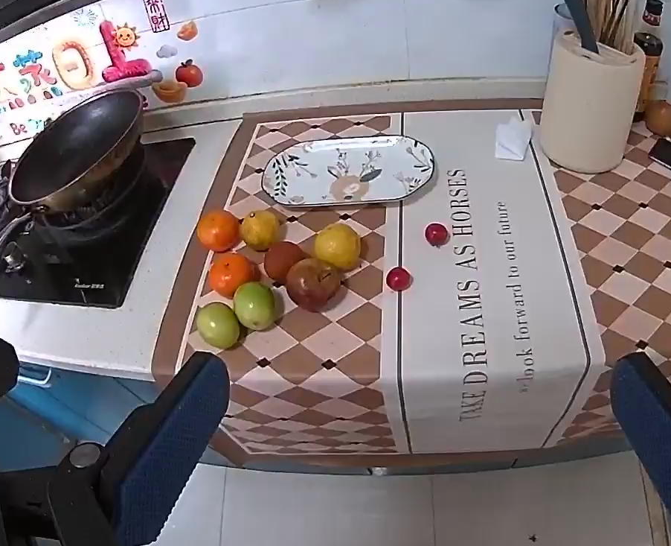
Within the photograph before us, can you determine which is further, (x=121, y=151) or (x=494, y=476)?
(x=494, y=476)

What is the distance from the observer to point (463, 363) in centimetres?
51.9

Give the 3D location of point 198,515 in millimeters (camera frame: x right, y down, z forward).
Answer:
(-429, 716, 1188)

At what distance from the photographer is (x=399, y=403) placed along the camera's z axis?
567 mm

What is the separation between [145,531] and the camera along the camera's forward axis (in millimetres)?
76

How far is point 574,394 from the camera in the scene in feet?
1.748

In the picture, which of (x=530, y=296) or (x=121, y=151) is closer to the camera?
(x=530, y=296)

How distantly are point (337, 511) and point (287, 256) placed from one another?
2.820 ft

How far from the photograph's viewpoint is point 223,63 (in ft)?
2.743

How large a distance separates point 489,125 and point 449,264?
32.9cm

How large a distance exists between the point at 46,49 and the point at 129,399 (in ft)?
2.534

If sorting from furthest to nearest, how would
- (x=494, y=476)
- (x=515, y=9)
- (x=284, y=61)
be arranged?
(x=494, y=476)
(x=284, y=61)
(x=515, y=9)

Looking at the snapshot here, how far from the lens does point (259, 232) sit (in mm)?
653

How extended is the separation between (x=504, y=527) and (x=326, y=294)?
0.909 meters

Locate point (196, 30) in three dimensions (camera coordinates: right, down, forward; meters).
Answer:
(-0.290, -0.454, 0.775)

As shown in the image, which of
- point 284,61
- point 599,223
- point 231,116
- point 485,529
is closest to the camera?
point 599,223

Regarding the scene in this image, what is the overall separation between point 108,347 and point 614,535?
49.22 inches

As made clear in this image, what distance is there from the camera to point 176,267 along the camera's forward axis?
695 millimetres

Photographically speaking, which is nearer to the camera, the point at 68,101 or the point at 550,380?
the point at 550,380

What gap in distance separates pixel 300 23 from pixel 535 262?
585mm

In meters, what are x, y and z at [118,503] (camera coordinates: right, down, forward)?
(-0.041, 0.042, 0.070)

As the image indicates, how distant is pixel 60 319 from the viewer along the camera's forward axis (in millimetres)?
675

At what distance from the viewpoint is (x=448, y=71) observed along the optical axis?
79.9cm
